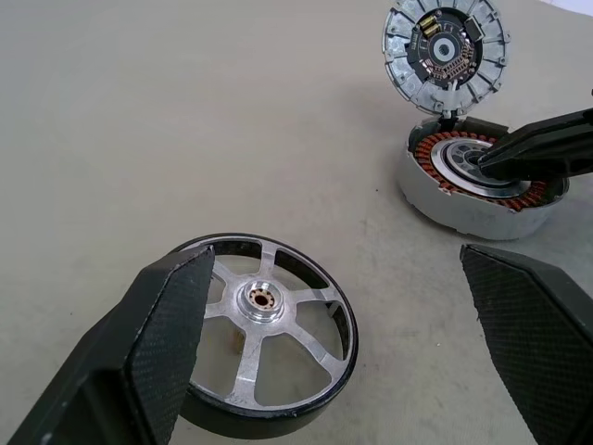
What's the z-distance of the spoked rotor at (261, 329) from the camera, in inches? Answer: The spoked rotor at (261, 329) lies at roughly 4.0 in from the camera.
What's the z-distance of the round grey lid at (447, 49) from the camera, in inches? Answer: The round grey lid at (447, 49) lies at roughly 7.1 in from the camera.
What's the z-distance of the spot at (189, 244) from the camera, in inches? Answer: The spot at (189, 244) lies at roughly 4.6 in from the camera.
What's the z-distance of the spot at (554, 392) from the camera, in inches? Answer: The spot at (554, 392) lies at roughly 2.5 in from the camera.
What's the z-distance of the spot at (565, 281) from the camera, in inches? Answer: The spot at (565, 281) lies at roughly 2.7 in from the camera.
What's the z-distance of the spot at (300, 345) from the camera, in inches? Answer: The spot at (300, 345) lies at roughly 4.0 in from the camera.
